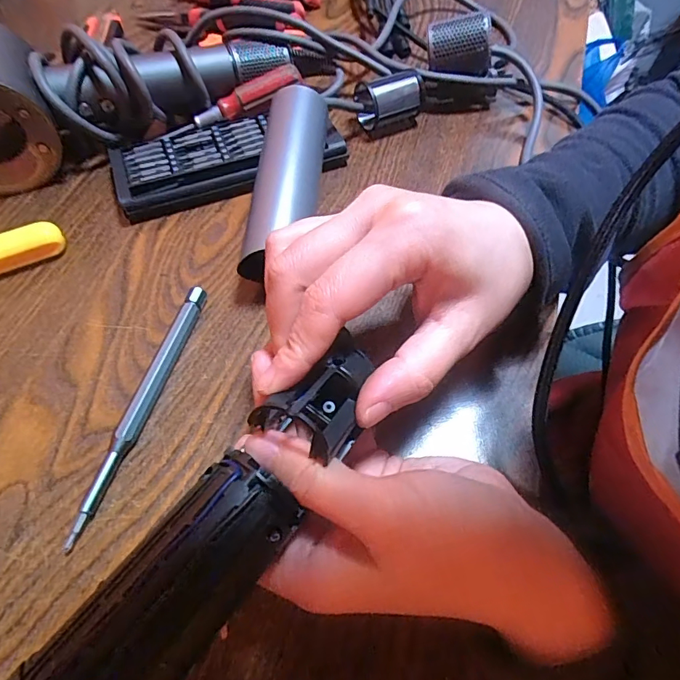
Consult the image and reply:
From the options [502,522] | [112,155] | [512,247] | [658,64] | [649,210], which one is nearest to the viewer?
[502,522]

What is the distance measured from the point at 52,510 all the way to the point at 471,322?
19.9 cm

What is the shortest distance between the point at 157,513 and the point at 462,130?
0.330 m

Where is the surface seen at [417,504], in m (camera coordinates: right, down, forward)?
(0.024, 0.050, 0.136)

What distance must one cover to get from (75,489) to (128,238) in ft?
0.520

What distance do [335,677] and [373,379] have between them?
116 mm

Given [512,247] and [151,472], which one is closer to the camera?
[512,247]

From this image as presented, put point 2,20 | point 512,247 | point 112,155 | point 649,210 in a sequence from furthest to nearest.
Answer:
point 2,20 → point 112,155 → point 649,210 → point 512,247

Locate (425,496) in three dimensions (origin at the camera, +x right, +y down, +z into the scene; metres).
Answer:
(0.026, 0.048, 0.138)

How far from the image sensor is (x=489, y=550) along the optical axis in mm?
134

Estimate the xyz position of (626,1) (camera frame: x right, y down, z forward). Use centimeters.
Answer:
(76.3, -90.2, 119.8)

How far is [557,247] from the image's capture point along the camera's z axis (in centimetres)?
18.4

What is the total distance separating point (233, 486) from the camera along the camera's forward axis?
13.7 cm

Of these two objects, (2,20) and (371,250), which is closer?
(371,250)

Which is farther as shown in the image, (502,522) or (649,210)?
(649,210)

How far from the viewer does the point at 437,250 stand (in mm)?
148

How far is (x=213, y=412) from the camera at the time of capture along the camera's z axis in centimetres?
22.7

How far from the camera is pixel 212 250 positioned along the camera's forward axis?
28.3cm

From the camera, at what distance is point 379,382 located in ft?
0.512

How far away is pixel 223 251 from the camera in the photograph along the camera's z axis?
283 millimetres

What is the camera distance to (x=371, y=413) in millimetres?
153

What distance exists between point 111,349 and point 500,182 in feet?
0.698

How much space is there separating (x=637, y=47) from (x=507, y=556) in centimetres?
163.9
